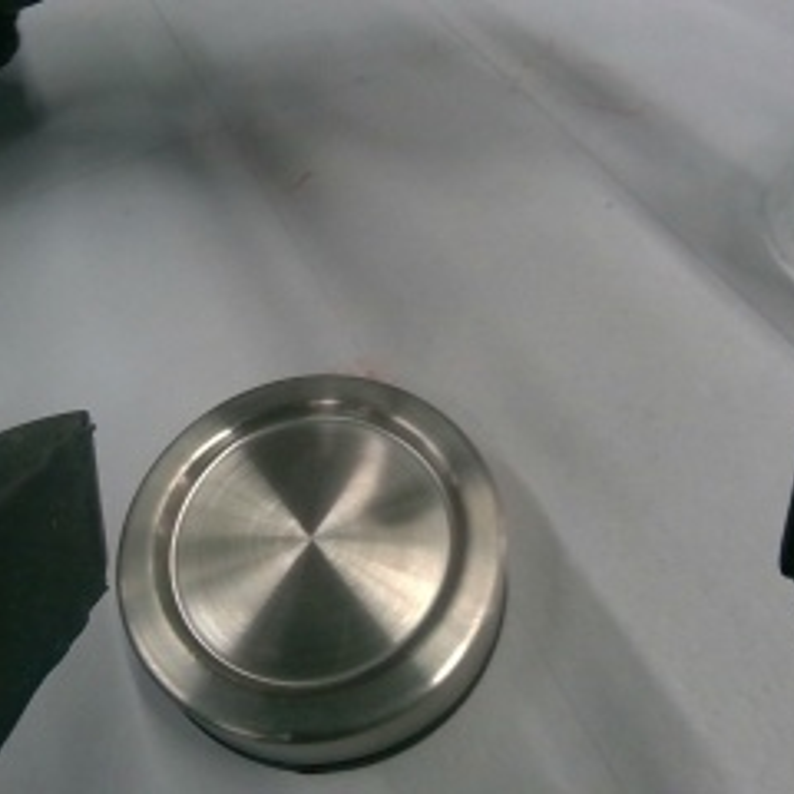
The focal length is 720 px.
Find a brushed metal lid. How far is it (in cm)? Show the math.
Location: (312, 547)
Endpoints: (120, 572), (501, 572)
Apparent size = 501 - 120 = 381 px
True size ≈ 6.8 cm
Distance = focal length × true size / apparent size = 720 × 6.8 / 381 = 12.9 cm
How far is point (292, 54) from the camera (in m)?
0.26
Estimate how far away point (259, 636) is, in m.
0.12
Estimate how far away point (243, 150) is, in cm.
23.0
